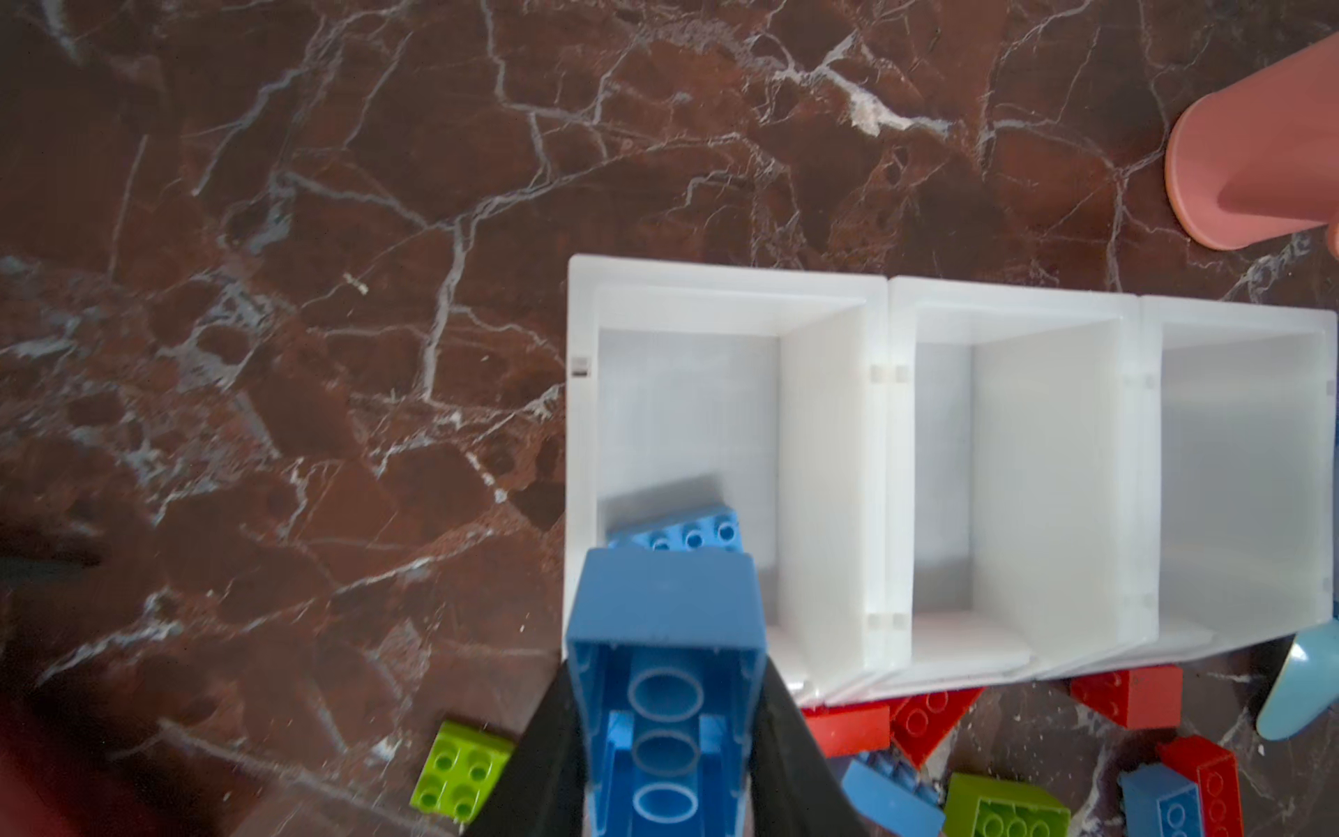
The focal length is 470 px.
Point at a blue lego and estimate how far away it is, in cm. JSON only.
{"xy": [667, 629], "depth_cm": 7.3}
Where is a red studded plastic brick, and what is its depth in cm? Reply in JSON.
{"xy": [1192, 757], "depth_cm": 29.1}
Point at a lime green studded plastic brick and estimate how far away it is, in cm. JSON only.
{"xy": [467, 759], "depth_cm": 21.7}
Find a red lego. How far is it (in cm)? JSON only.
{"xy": [1137, 695], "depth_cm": 26.4}
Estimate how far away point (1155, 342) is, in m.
0.20
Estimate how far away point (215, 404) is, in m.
0.21
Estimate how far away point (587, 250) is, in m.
0.23
